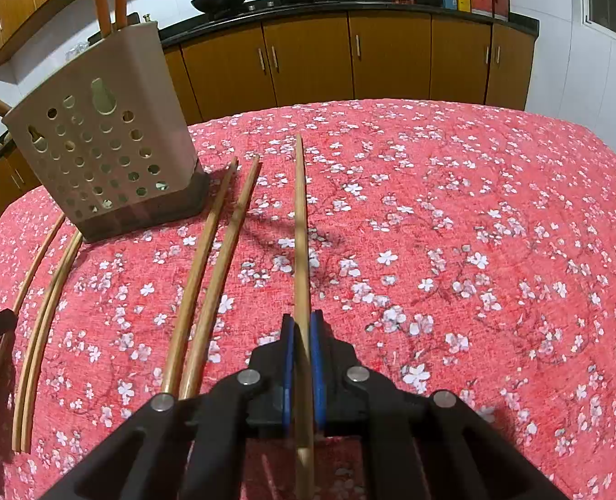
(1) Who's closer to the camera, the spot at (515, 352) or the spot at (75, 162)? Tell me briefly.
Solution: The spot at (515, 352), it seems.
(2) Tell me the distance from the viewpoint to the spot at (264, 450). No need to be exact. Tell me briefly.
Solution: Approximately 93 mm.
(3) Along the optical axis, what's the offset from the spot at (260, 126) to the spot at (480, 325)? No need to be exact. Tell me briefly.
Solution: That's about -165 mm.
